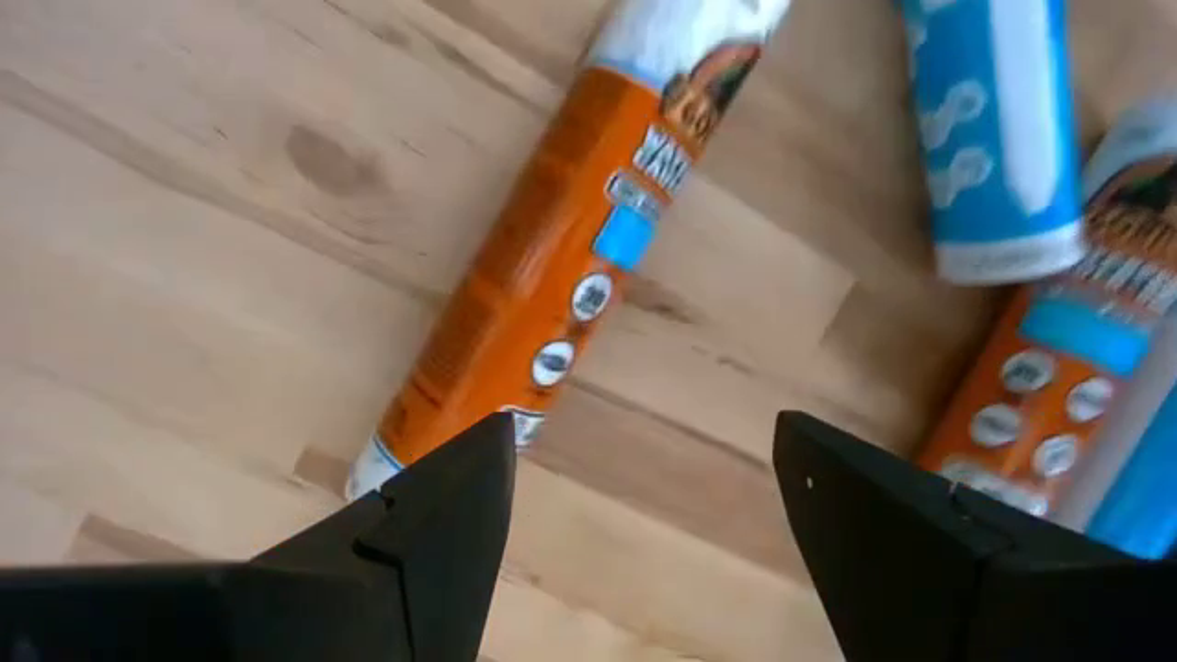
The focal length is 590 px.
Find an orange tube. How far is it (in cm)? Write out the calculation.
Location: (550, 276)
Edge pixels: (502, 210), (620, 279)
Span in pixels = sqrt((620 - 502)**2 + (279 - 210)**2) = 137 px
Actual span ~ 4.3 cm
Depth = focal length * actual span / span in pixels = 590 * 4.3 / 137 = 18.5 cm
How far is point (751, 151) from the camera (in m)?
0.23
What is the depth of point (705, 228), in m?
0.24
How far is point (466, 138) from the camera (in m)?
0.21
